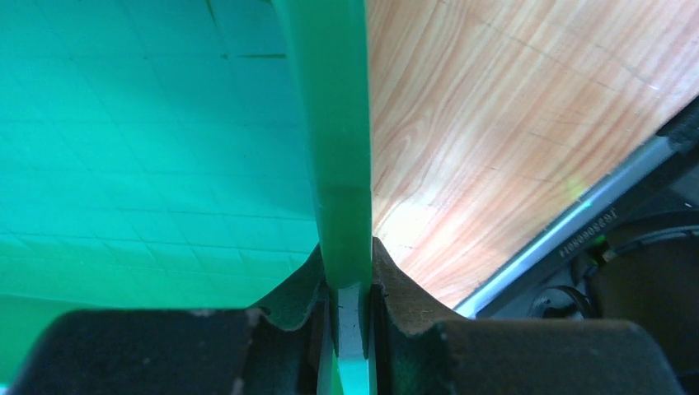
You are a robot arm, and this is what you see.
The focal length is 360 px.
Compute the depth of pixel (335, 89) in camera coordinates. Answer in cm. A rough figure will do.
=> 6 cm
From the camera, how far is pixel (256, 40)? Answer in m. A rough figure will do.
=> 0.12 m
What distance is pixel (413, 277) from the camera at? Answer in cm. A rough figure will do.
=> 21 cm
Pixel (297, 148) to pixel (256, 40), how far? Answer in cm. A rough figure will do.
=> 4 cm
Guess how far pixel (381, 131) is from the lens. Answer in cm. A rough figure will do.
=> 14 cm
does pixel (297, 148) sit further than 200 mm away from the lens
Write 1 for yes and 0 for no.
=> 0
